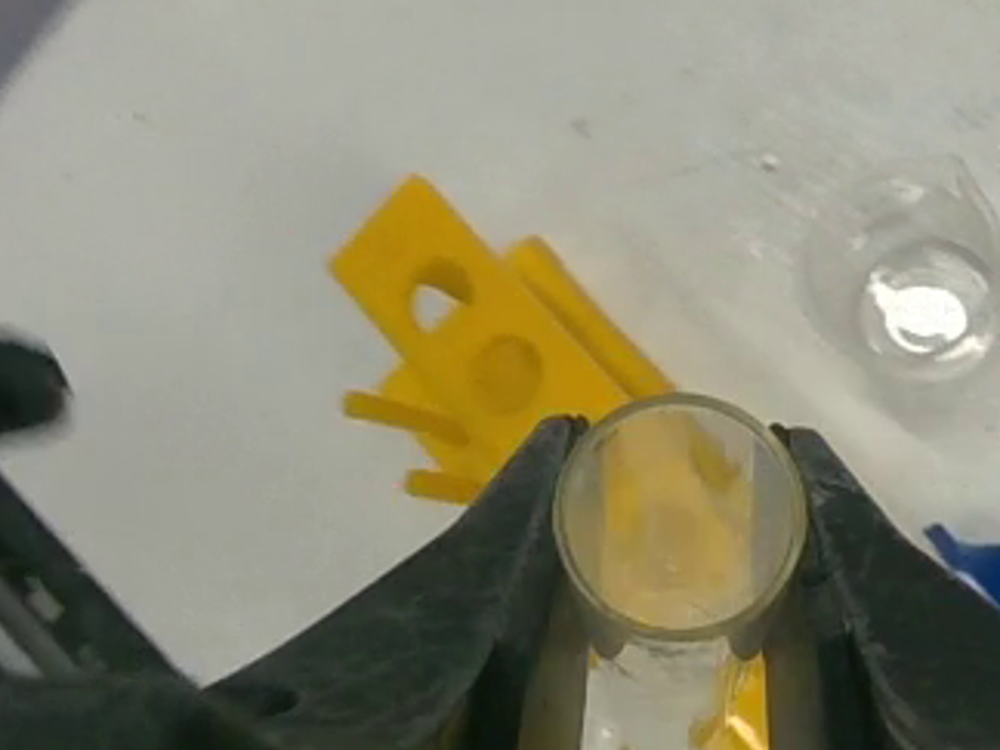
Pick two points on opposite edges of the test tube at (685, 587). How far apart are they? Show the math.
True span ~ 2.0 cm
Endpoints: (553, 526), (763, 623)
Apparent span = sqrt((763 - 553)**2 + (623 - 526)**2) = 231 px
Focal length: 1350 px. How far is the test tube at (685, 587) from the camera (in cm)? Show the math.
Depth = focal length * true span / apparent span = 1350 * 2.0 / 231 = 11.7 cm
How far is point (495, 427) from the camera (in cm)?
36.7
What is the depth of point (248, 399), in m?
0.50
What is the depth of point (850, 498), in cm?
11.6
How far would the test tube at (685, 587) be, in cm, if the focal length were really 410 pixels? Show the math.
Depth = focal length * true span / apparent span = 410 * 2.0 / 231 = 3.5 cm
